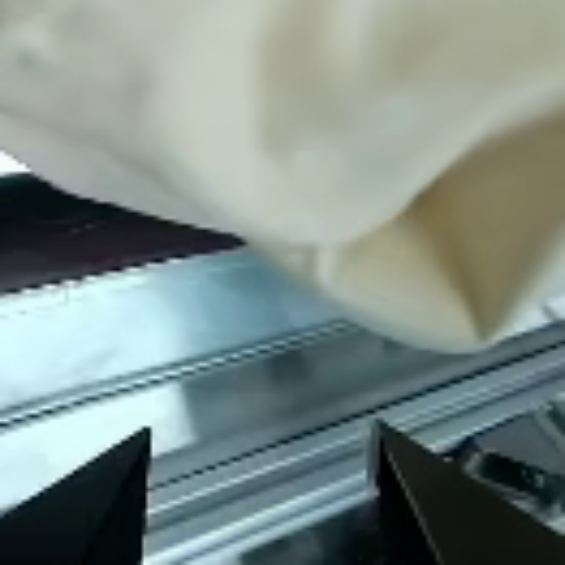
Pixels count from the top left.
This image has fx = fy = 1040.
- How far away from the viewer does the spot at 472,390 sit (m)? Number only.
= 0.368
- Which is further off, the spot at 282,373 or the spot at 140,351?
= spot at 282,373
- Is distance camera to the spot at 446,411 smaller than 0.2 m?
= No
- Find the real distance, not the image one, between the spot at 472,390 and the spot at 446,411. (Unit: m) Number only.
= 0.015
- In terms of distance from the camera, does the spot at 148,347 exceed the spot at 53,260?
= Yes
